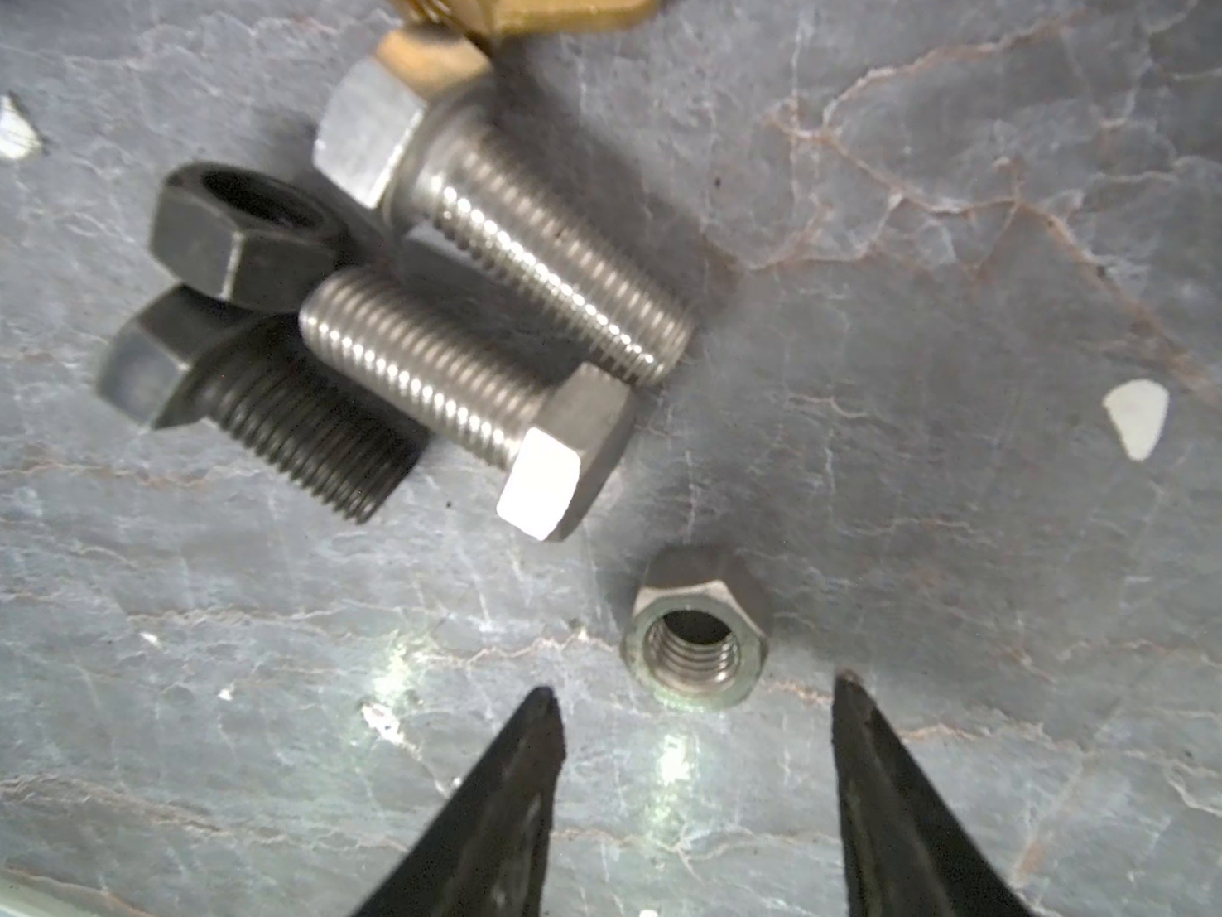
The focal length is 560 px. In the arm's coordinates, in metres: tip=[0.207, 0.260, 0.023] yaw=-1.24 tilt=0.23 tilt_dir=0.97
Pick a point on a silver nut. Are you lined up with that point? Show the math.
Silver nut: pixel (693, 629)
Spot straight below the gripper: (712, 705)
Offset right in the picture ≈ -0.005 m
Offset up in the picture ≈ 0.008 m
Picture right, in the arm's axes = (cos(yaw), sin(yaw)) = (cos(-1.24), sin(-1.24)) = (0.325, -0.946)
Picture up, in the arm's axes = (-sin(yaw), cos(yaw)) = (0.946, 0.325)
Move = offset right × picture right + offset up × picture up = -0.005 × (0.325, -0.946) + 0.008 × (0.946, 0.325) = (0.006, 0.007) m
New position = tip + move = (0.207, 0.260) + (0.006, 0.007) = (0.213, 0.267) m
Distance to move = √(0.006² + 0.007²) = 0.009 m
Lined up (within 0.02 m)? 0.009 < 0.02, so yes
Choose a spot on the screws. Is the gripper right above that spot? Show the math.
Screws: pixel (435, 370)
Spot straight below the gripper: (712, 705)
Offset right in the picture ≈ -0.042 m
Offset up in the picture ≈ 0.057 m
Picture right, in the arm's axes = (cos(yaw), sin(yaw)) = (cos(-1.24), sin(-1.24)) = (0.325, -0.946)
Picture up, in the arm's axes = (-sin(yaw), cos(yaw)) = (0.946, 0.325)
Move = offset right × picture right + offset up × picture up = -0.042 × (0.325, -0.946) + 0.057 × (0.946, 0.325) = (0.040, 0.058) m
New position = tip + move = (0.207, 0.260) + (0.040, 0.058) = (0.247, 0.318) m
Distance to move = √(0.040² + 0.058²) = 0.070 m
Lined up (within 0.02 m)? 0.070 ≥ 0.02, so no
